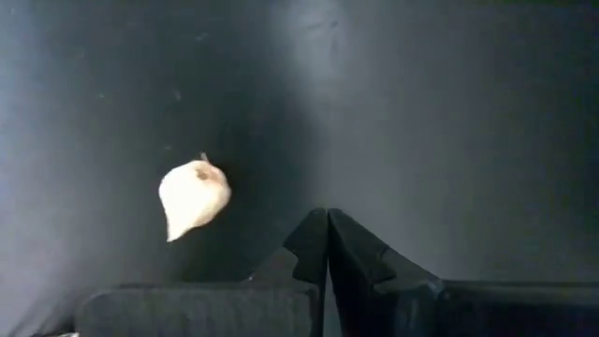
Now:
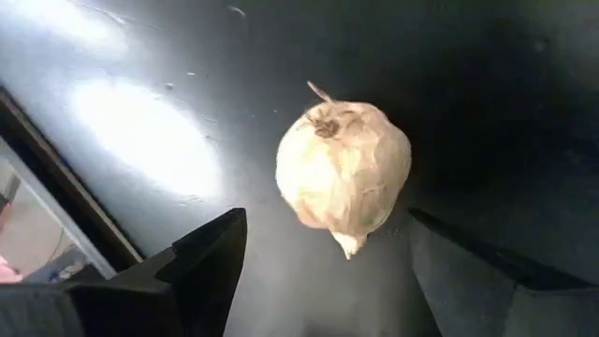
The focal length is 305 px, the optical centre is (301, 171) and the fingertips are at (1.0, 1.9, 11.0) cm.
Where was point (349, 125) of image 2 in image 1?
[212, 178]
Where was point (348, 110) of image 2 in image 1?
[212, 171]
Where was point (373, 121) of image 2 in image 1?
[221, 178]
